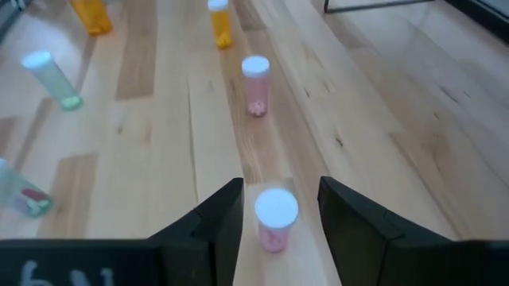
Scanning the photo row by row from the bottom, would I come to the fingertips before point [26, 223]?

No.

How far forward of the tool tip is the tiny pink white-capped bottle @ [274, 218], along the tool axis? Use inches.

Still 1.3 in.

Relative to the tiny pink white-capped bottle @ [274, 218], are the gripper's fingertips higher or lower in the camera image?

In the camera image, the gripper's fingertips appear higher than the tiny pink white-capped bottle @ [274, 218].

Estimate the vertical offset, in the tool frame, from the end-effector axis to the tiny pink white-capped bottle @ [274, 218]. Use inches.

You'd move 1.6 in down.

